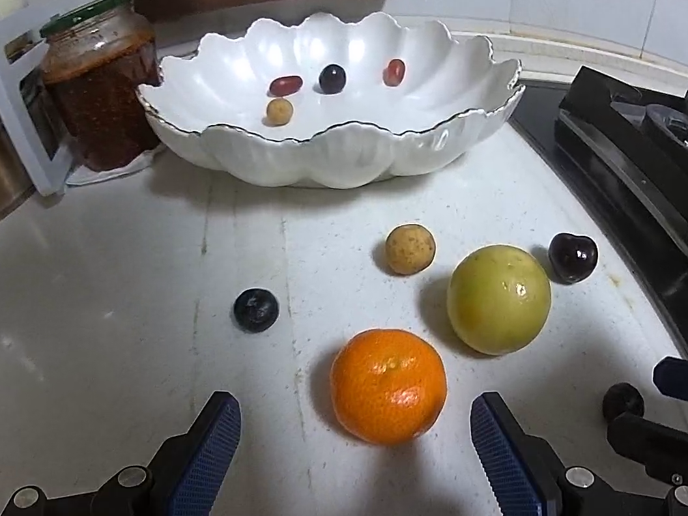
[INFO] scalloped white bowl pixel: (x=333, y=157)
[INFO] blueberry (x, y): (x=255, y=309)
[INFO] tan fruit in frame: true
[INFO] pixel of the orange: (x=388, y=395)
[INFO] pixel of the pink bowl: can't see any pink bowl
